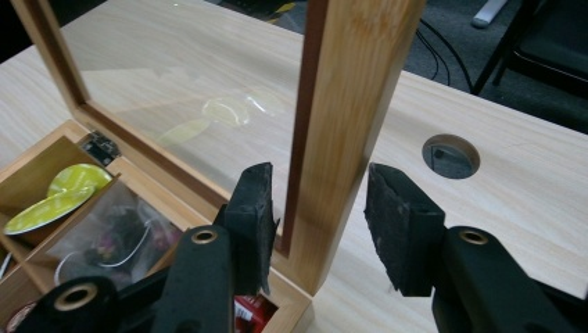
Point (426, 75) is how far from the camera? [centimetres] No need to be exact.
Maybe 122 centimetres.
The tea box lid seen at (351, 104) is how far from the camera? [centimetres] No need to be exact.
Maybe 7 centimetres.
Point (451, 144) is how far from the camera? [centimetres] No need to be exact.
Maybe 28 centimetres.
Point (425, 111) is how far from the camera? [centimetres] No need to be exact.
Maybe 31 centimetres.
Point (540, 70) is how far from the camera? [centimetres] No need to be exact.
Maybe 66 centimetres.
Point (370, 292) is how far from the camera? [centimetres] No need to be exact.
Maybe 22 centimetres.
